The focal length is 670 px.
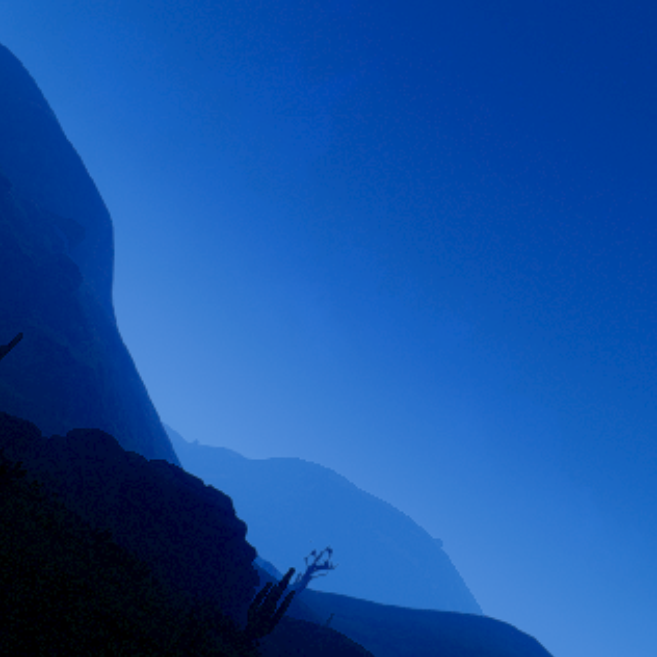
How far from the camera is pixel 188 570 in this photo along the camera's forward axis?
38.5m

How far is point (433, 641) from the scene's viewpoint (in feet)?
279

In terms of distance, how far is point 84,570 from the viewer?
509 inches

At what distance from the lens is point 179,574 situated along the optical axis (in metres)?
38.0

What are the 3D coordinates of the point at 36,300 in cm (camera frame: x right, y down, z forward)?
(-3282, -394, 7915)

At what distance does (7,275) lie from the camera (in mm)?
76323

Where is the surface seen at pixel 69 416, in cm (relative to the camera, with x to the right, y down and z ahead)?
(-2559, 800, 7195)

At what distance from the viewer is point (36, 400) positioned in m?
68.2

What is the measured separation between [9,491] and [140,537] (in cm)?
2296

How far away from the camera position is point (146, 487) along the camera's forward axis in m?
38.4

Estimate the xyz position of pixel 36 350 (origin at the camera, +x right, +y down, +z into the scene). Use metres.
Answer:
(-29.27, 1.44, 71.67)

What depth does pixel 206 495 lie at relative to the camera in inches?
1686

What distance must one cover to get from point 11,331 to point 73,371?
7895mm

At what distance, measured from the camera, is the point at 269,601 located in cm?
2654

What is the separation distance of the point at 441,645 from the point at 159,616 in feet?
253
